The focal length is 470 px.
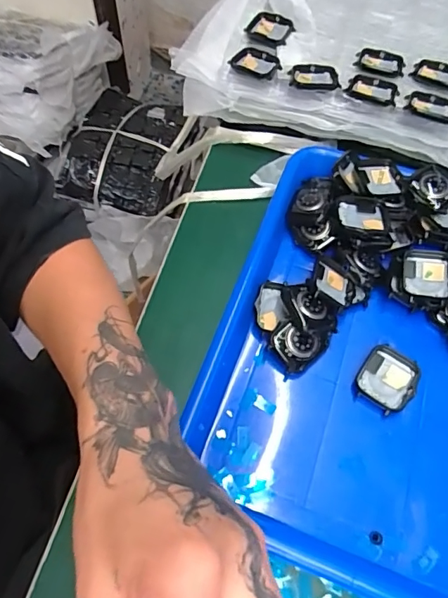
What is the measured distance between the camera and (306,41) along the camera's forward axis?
46.5 centimetres

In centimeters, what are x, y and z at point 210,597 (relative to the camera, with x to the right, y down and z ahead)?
(-0.5, 10.0, 16.4)

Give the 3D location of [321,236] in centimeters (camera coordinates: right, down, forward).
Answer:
(8.3, -5.4, 39.9)

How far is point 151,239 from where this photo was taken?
1113mm

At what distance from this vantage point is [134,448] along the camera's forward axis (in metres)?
0.215

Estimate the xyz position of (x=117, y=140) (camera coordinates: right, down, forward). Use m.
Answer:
(-0.268, -0.398, 1.134)

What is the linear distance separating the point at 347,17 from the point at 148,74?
122.1 centimetres

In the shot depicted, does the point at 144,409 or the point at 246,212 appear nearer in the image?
the point at 144,409

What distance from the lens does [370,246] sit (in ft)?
1.282

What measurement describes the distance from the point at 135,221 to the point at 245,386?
80.6cm

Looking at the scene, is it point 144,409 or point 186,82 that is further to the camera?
point 186,82

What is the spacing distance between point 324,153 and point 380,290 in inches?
5.59

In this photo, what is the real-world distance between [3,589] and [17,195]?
30.2 cm

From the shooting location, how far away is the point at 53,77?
1053 millimetres

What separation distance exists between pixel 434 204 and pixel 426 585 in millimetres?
277

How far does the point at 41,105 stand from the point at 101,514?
3.507 ft

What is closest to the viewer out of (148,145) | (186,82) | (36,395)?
(36,395)

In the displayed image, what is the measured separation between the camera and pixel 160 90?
1568 millimetres

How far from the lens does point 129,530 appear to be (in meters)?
0.182

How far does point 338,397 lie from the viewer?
0.353m

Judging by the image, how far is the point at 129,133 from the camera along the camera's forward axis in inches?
44.79

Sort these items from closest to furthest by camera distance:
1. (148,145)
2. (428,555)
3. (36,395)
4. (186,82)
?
(428,555), (36,395), (186,82), (148,145)
